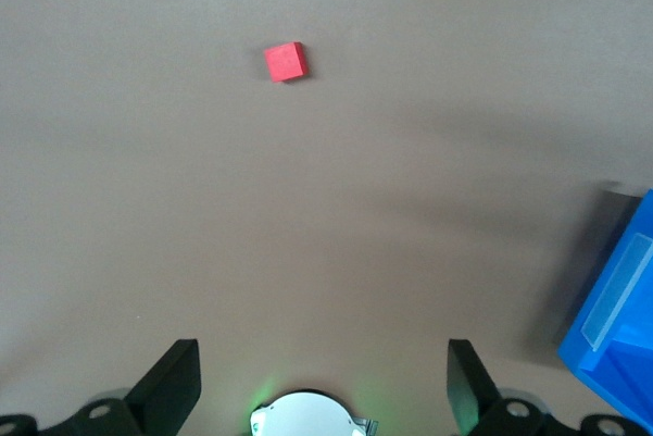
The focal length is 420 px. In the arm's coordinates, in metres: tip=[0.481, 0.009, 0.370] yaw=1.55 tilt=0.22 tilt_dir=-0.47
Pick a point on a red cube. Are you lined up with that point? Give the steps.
Red cube: pixel (286, 59)
Spot straight below the gripper: (371, 172)
Offset right in the picture ≈ -0.088 m
Offset up in the picture ≈ 0.132 m
Picture right, in the arm's axes = (cos(yaw), sin(yaw)) = (cos(1.55), sin(1.55)) = (0.021, 1.000)
Picture up, in the arm's axes = (-sin(yaw), cos(yaw)) = (-1.000, 0.021)
Move = offset right × picture right + offset up × picture up = -0.088 × (0.021, 1.000) + 0.132 × (-1.000, 0.021) = (-0.134, -0.085) m
Target = tip + move = (0.481, 0.009) + (-0.134, -0.085) = (0.347, -0.076) m
Distance to move = √((-0.134)² + (-0.085)²) = 0.159 m
Lined up (within 0.02 m)? 0.159 ≥ 0.02, so no
